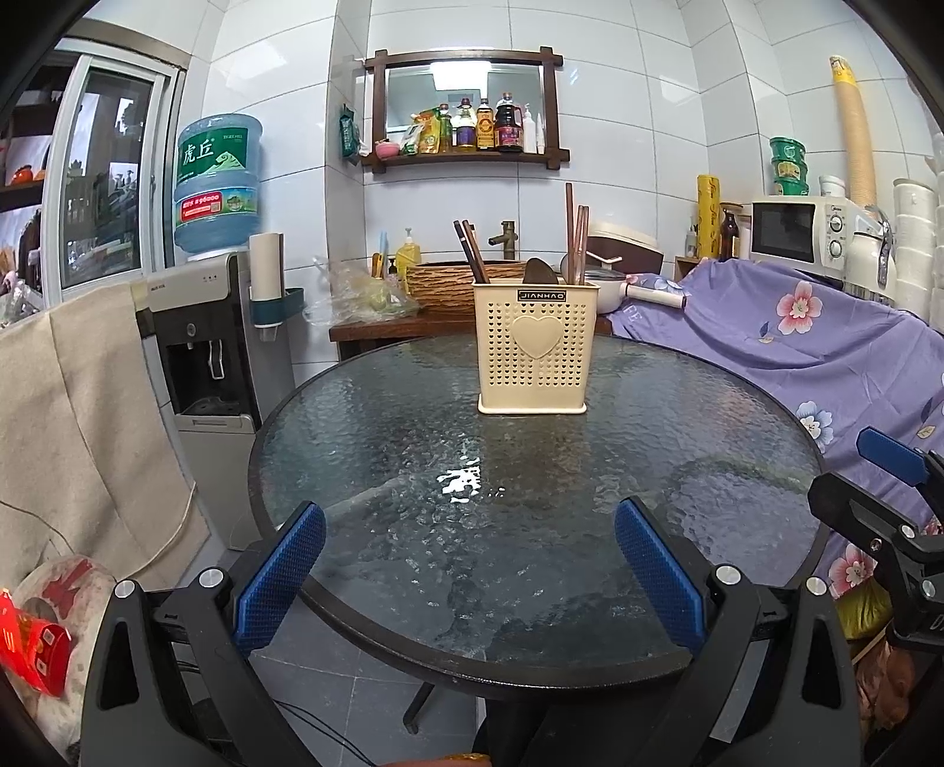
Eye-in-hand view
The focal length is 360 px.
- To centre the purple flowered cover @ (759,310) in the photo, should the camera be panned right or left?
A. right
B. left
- A
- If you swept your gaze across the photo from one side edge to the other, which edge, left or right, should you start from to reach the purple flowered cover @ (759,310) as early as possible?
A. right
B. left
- A
